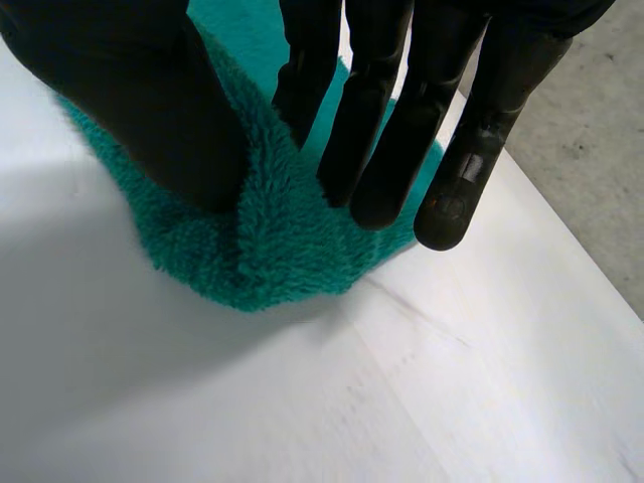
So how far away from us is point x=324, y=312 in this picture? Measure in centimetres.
It's roughly 16.1 cm from the lens.
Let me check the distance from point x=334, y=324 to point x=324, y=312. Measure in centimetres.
Looks like 0.6 cm.
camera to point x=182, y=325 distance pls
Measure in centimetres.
Roughly 12.0 cm from the viewpoint.
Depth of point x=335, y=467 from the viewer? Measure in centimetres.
12.6 cm from the camera.
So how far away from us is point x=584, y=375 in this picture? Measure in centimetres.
29.4 cm or so.
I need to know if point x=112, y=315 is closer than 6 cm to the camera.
No
